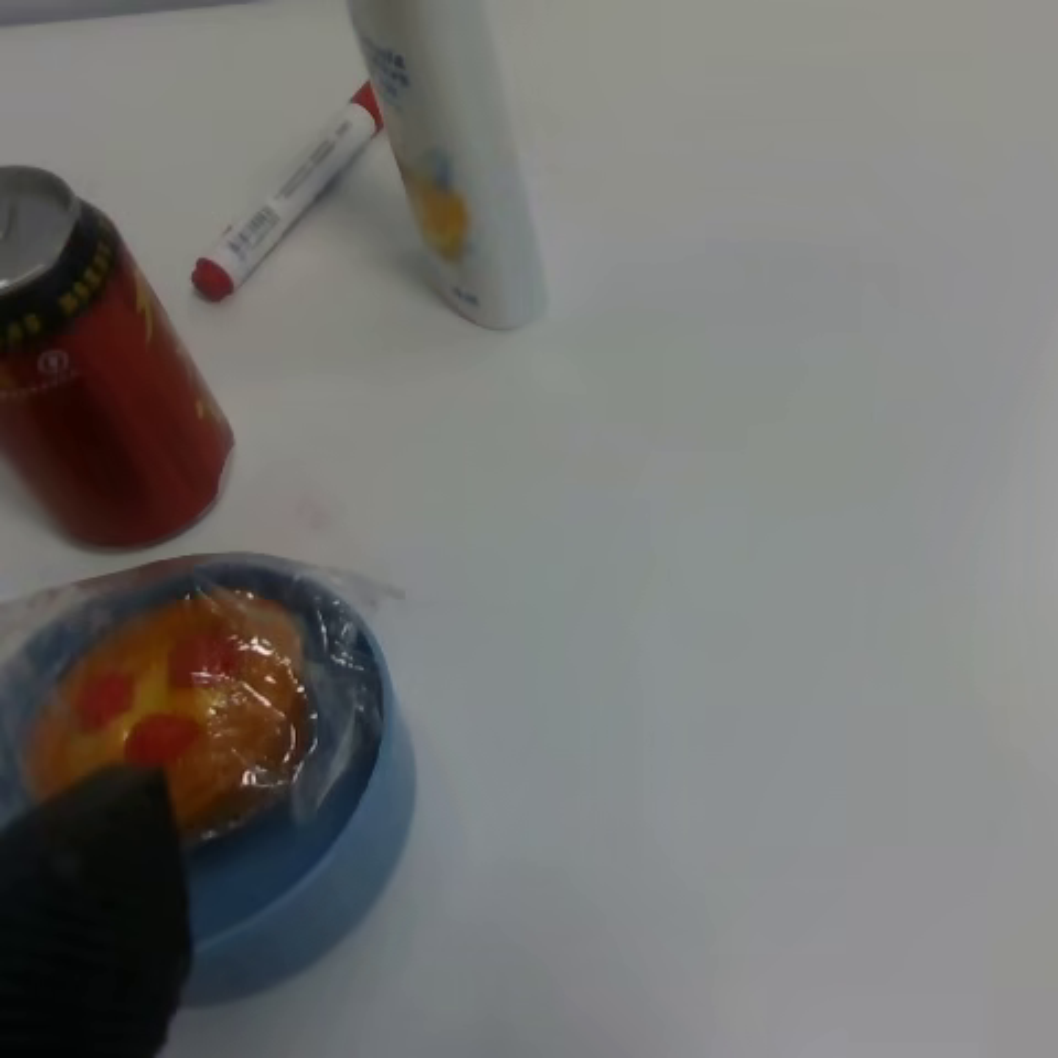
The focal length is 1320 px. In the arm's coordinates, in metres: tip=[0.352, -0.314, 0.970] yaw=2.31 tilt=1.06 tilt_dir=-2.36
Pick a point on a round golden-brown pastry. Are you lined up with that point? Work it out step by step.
Round golden-brown pastry: at (192, 693)
Where the gripper would land if lowered vertically: below the image
Offset right in the image ~ -0.126 m
Offset up in the image ~ 0.105 m
Image right, in the arm's axes = (cos(yaw), sin(yaw)) = (cos(2.31), sin(2.31)) = (-0.674, 0.739)
Image up, in the arm's axes = (-sin(yaw), cos(yaw)) = (-0.739, -0.674)
Move = offset right * image right + offset up * image up = -0.126 * (-0.674, 0.739) + 0.105 * (-0.739, -0.674) = (0.007, -0.164) m
Goal = tip + move = (0.352, -0.314) + (0.007, -0.164) = (0.359, -0.478) m
Length of the move = sqrt(0.007**2 + (-0.164)**2) = 0.164 m
Lined up (within 0.02 m)? 0.164 >= 0.02, so no
